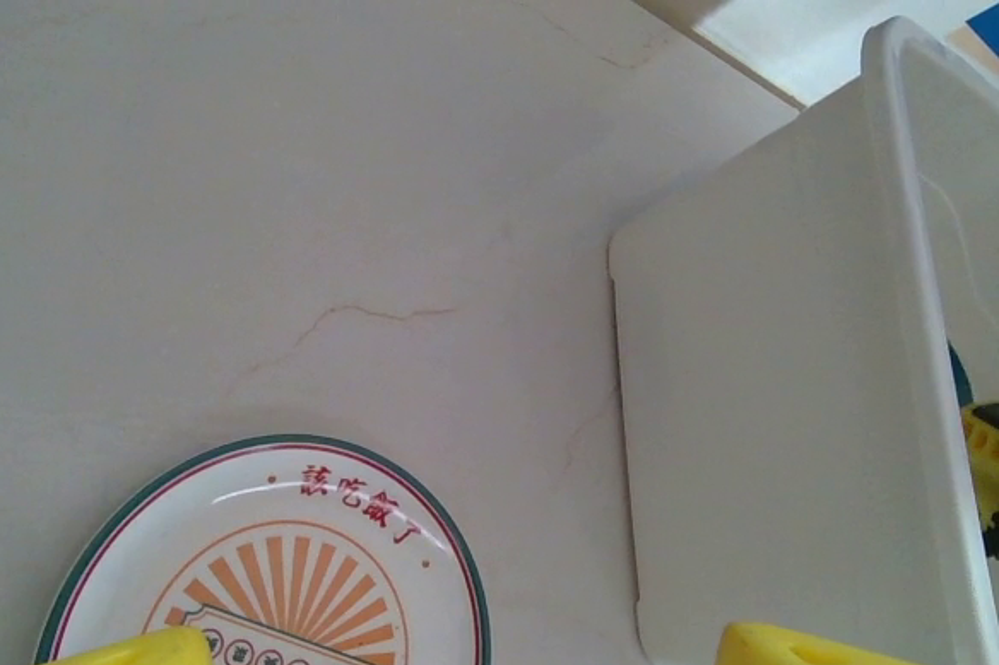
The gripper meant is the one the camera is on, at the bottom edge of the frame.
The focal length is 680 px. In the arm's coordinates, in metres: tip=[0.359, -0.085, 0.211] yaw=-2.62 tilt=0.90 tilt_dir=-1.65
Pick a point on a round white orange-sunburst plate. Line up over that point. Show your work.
Round white orange-sunburst plate: pixel (324, 576)
Where the gripper would land: (165, 615)
Offset right in the picture ≈ 0.062 m
Offset up in the picture ≈ 0.014 m
Picture right, in the arm's axes = (cos(yaw), sin(yaw)) = (cos(-2.62), sin(-2.62)) = (-0.867, -0.498)
Picture up, in the arm's axes = (-sin(yaw), cos(yaw)) = (0.498, -0.867)
Move = offset right × picture right + offset up × picture up = 0.062 × (-0.867, -0.498) + 0.014 × (0.498, -0.867) = (-0.047, -0.043) m
New position = tip + move = (0.359, -0.085) + (-0.047, -0.043) = (0.312, -0.128) m
Length of the move = √((-0.047)² + (-0.043)²) = 0.064 m
Already lined up (within 0.02 m)? 0.064 ≥ 0.02, so no
